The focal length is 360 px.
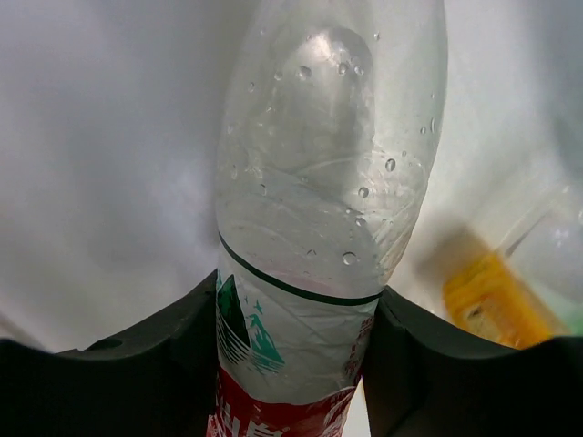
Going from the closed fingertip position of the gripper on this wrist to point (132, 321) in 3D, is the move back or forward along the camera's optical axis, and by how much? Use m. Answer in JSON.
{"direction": "forward", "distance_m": 0.024}

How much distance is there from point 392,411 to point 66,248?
0.145 m

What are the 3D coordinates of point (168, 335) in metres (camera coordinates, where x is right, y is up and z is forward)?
(-0.029, -0.025, 0.079)

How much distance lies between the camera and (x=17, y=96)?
12.7 cm

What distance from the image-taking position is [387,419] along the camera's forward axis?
9.1cm

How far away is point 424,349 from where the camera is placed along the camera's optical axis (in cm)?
6.6

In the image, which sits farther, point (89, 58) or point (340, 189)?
point (89, 58)

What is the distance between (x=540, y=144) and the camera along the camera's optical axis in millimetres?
148

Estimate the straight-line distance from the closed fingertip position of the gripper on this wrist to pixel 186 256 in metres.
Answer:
0.049

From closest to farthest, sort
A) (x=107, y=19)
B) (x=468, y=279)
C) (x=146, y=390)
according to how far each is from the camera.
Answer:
(x=146, y=390)
(x=107, y=19)
(x=468, y=279)

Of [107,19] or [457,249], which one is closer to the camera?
[107,19]

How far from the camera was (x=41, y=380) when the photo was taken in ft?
0.137

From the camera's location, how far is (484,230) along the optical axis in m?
0.164

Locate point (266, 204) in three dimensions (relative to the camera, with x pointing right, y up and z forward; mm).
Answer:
(-8, 5, 91)

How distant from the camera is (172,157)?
0.461 ft

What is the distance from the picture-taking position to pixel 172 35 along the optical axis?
122 millimetres

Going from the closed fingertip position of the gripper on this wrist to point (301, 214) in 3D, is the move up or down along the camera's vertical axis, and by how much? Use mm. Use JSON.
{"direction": "up", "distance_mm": 24}

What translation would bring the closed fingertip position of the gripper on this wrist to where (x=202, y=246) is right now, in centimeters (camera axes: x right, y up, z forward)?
(-3.9, 1.1, 0.9)

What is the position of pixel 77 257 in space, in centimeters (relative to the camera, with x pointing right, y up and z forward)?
(-9.7, -1.5, 15.6)

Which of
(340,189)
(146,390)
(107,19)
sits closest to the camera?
(146,390)

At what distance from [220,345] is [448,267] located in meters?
0.116

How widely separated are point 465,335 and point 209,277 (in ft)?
0.284

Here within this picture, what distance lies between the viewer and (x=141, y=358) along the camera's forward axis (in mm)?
62

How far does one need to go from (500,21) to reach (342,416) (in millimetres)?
147

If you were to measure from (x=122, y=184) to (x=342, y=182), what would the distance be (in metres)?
0.098

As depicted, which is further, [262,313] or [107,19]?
[107,19]

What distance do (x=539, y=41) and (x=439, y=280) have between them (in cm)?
10.7
